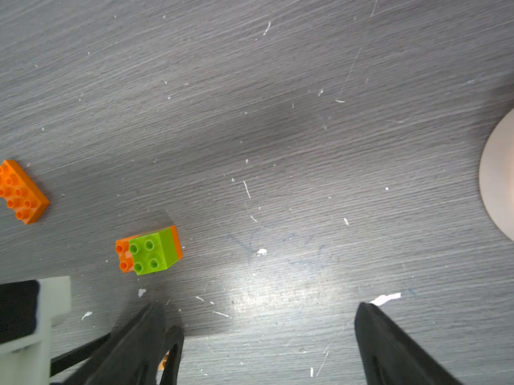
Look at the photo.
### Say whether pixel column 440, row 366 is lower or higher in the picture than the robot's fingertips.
lower

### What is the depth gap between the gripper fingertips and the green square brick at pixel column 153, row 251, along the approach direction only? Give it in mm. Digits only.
96

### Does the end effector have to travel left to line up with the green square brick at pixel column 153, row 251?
yes

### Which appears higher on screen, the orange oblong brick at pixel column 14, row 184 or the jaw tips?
the orange oblong brick at pixel column 14, row 184

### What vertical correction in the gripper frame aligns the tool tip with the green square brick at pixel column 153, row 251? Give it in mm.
57 down

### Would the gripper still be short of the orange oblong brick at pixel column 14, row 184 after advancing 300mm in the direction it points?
no

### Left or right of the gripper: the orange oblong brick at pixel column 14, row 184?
left

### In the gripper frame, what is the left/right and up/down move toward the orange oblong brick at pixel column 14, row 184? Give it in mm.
277 to the left, then 29 down

